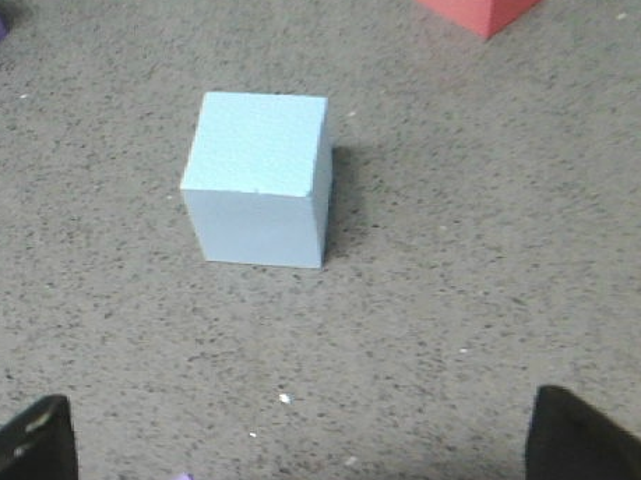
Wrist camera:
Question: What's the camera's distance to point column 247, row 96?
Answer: 12.9 inches

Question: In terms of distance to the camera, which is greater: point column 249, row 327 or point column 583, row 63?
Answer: point column 583, row 63

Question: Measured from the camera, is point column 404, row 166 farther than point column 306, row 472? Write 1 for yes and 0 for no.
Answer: 1

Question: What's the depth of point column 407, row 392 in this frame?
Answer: 12.0 inches

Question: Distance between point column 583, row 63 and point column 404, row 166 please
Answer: 5.0 inches

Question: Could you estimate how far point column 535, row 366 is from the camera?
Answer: 12.1 inches

